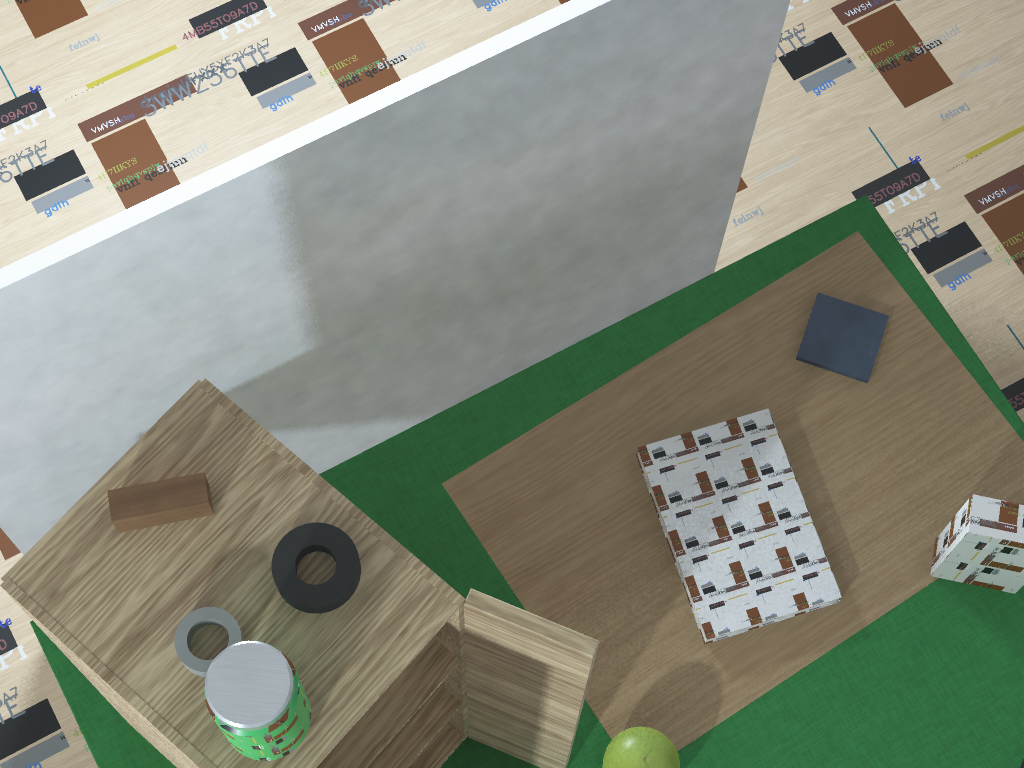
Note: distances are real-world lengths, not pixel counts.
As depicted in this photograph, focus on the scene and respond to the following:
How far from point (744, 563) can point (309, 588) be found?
2.383 feet

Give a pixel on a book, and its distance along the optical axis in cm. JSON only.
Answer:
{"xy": [737, 526], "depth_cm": 204.1}

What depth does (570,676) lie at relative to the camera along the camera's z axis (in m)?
1.52

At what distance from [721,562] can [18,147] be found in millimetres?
1523

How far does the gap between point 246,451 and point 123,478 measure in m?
0.10

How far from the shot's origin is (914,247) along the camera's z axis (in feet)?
9.70

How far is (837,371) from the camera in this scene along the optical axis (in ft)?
6.98

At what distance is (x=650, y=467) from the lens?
2.06m

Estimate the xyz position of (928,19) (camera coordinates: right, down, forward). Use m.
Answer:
(0.697, -0.610, 3.108)

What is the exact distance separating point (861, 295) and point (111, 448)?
932 mm

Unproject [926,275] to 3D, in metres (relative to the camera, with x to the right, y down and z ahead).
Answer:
(0.656, -0.172, 2.938)

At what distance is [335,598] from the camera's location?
1425mm

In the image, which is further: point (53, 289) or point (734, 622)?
point (734, 622)

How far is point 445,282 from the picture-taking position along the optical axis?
7.831 feet

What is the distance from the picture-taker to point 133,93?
3.03 metres

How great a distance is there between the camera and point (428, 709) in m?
1.79

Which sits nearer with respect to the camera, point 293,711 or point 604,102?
point 293,711

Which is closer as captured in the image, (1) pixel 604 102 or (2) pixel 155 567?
(2) pixel 155 567
